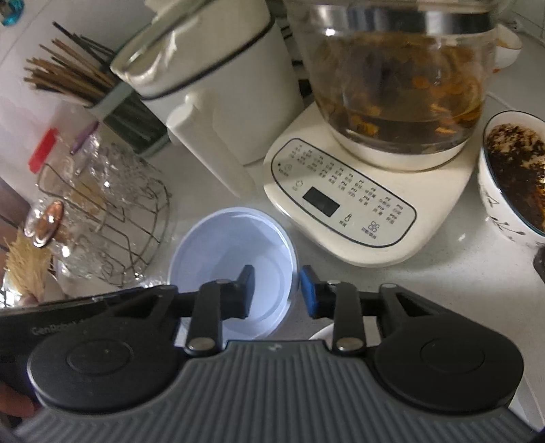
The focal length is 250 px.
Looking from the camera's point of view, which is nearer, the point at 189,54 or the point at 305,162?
the point at 189,54

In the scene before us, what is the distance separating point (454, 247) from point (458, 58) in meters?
0.147

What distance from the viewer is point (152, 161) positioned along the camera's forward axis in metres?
0.372

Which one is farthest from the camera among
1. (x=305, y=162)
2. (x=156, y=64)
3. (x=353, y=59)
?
(x=305, y=162)

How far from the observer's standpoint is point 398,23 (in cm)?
8.8

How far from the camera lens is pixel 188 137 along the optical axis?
0.560ft

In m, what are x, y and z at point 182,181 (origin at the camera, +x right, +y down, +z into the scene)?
(-0.126, -0.040, 0.319)

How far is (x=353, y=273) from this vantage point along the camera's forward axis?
0.194m

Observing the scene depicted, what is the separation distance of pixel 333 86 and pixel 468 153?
0.128 meters

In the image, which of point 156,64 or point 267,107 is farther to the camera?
point 267,107

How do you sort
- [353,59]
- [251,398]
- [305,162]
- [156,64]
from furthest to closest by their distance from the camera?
[305,162] > [156,64] > [353,59] > [251,398]

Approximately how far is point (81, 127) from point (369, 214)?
44.9 centimetres

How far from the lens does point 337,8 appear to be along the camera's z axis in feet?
0.322

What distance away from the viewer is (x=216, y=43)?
0.527 ft

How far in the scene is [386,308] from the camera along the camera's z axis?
74 millimetres

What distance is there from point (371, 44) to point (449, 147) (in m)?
0.097

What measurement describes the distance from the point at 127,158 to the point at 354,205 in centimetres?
24.4

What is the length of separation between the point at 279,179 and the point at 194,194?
0.432 feet

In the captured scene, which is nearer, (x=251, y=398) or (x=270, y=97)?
(x=251, y=398)

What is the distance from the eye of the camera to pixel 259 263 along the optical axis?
7.44 inches

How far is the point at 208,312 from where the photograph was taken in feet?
0.235

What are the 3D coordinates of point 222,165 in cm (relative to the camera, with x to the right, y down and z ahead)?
(-4.5, -3.9, 20.6)

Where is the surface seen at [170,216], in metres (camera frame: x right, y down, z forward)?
(-0.134, 0.007, 0.296)
